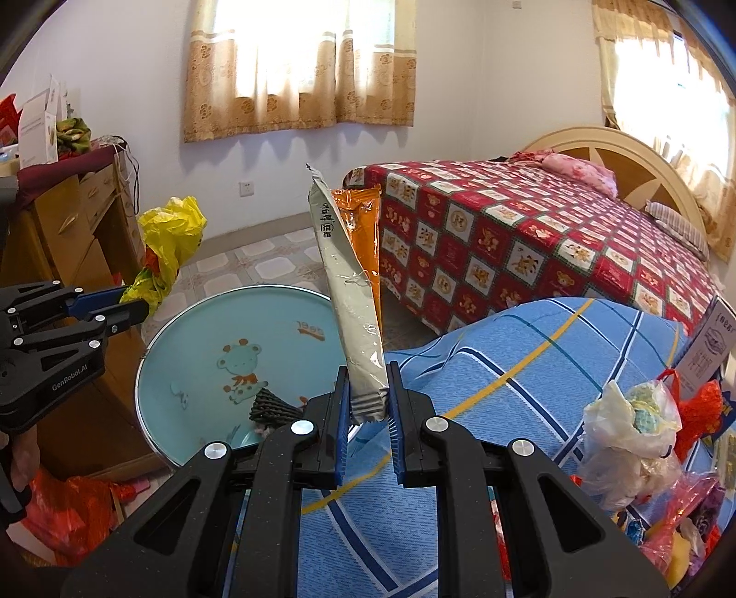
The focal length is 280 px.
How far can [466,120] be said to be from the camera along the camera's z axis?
2.18m

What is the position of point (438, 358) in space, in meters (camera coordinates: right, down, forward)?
(0.081, 0.062, 0.298)

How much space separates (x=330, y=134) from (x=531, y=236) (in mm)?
1531

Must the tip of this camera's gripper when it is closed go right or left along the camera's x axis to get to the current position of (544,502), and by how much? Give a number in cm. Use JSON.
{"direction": "right", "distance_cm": 3.8}

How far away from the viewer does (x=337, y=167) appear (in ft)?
5.80

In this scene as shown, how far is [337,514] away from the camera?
0.13 metres

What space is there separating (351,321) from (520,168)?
5.528ft

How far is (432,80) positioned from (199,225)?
2.42 m

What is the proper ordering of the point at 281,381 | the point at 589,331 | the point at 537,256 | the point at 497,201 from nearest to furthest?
the point at 589,331 < the point at 281,381 < the point at 537,256 < the point at 497,201

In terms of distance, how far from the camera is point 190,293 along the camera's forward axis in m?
1.26

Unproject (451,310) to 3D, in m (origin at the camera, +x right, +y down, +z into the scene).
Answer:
(0.253, 0.025, 0.799)

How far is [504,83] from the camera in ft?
5.99

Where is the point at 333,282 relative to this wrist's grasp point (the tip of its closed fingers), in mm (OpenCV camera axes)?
(-15, -45, 1)

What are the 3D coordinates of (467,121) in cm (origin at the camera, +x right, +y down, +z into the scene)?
(99.2, -173.0, 219.8)

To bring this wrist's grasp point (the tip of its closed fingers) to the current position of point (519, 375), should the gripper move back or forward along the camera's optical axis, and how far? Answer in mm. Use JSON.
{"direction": "forward", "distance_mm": 71}

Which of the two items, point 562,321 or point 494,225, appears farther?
point 494,225

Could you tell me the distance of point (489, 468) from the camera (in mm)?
60

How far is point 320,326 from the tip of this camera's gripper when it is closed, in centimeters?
19.0

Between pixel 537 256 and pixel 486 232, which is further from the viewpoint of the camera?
pixel 486 232

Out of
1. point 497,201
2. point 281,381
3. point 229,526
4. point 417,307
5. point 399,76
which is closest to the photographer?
point 229,526

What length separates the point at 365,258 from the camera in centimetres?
13.7

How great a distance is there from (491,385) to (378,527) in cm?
13.1

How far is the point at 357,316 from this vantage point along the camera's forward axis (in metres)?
0.12

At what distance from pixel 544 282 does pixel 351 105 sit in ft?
4.85

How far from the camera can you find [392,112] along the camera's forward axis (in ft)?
5.45

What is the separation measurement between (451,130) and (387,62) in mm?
977

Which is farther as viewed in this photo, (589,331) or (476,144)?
(476,144)
